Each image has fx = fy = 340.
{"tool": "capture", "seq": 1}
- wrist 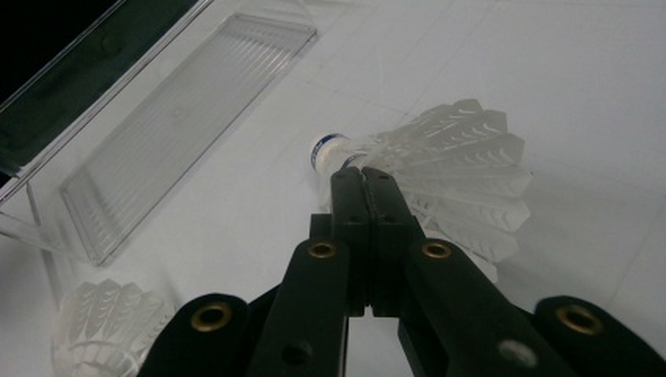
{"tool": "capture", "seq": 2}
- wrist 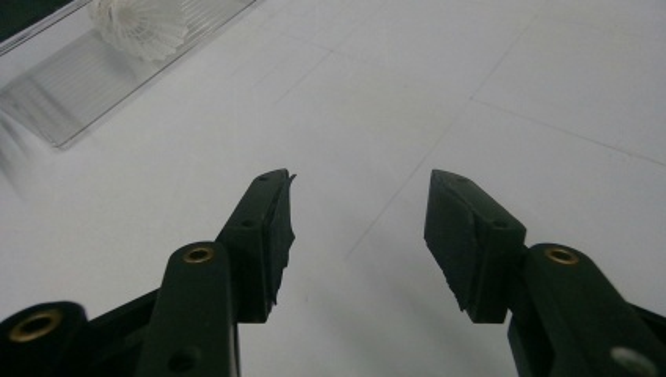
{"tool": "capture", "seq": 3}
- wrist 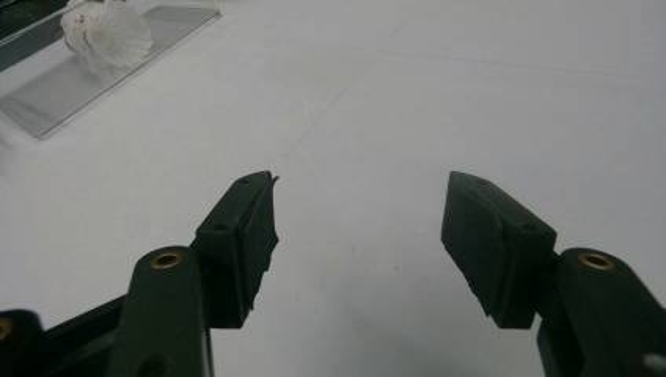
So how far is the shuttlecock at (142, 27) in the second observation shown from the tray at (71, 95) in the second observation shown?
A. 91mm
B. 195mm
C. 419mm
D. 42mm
A.
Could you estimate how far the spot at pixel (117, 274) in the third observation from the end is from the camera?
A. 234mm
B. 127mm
A.
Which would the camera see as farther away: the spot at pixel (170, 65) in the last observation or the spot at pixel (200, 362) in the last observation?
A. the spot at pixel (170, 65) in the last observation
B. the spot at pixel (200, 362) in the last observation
A.
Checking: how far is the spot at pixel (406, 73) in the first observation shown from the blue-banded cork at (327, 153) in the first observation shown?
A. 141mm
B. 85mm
B.
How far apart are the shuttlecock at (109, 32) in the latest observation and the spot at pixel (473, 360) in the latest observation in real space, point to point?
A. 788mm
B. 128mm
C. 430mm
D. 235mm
C.
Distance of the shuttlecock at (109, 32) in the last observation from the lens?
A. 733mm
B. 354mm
B.
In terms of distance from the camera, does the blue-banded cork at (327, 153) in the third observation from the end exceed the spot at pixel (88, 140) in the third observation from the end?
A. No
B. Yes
A.
